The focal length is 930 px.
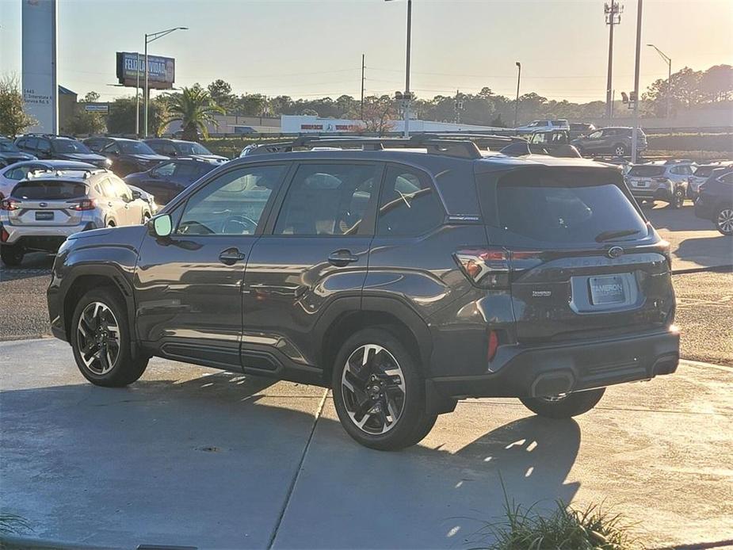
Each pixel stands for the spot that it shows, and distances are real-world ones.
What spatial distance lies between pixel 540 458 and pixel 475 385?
0.85 m

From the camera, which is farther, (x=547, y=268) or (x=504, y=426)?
(x=504, y=426)

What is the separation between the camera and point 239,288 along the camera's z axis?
632 cm

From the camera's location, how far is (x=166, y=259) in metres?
6.80

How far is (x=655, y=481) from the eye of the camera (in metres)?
5.38

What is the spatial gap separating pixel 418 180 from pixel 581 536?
2470mm

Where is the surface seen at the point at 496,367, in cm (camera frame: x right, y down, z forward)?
(72, 51, 516)

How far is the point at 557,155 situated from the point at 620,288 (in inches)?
46.1

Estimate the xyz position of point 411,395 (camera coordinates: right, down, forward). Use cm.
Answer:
(27, 71, 554)

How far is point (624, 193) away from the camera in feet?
19.7

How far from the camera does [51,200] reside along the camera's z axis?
49.5 feet

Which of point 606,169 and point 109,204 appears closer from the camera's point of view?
point 606,169

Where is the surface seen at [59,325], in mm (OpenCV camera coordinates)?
(-2499, 410, 7609)

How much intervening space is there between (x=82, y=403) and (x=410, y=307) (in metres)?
2.84

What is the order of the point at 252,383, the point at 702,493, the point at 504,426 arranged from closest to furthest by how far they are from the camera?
the point at 702,493 < the point at 504,426 < the point at 252,383

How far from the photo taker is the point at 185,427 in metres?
6.30

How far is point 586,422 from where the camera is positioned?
21.7ft

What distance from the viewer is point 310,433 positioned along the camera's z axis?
621 cm

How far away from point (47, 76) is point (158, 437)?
54.2 m

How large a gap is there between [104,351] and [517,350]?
3.63 m

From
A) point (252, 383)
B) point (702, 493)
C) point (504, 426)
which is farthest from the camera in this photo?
point (252, 383)

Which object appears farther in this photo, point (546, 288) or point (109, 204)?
point (109, 204)

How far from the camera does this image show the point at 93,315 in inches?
291
